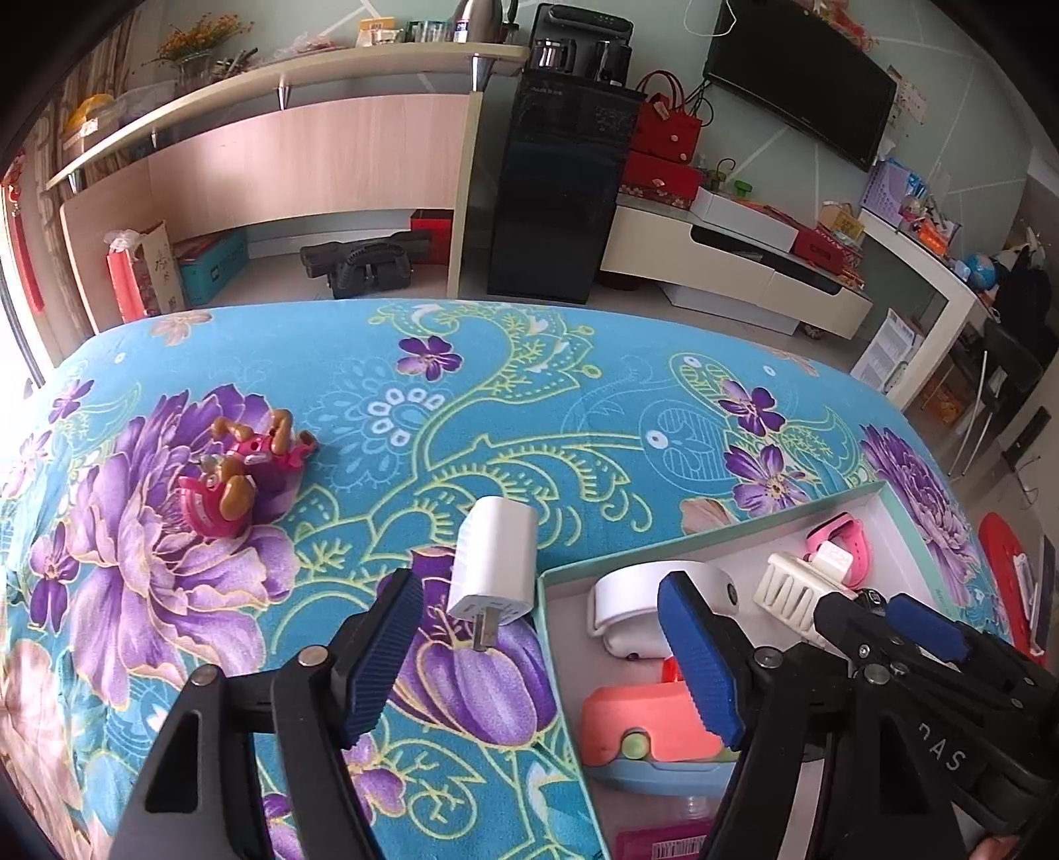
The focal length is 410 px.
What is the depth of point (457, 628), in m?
0.167
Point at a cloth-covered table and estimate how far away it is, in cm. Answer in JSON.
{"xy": [596, 371], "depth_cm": 27.9}
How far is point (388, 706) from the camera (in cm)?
13.7
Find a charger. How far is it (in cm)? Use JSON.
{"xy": [494, 563], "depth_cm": 14.6}
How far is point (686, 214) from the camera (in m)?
1.107
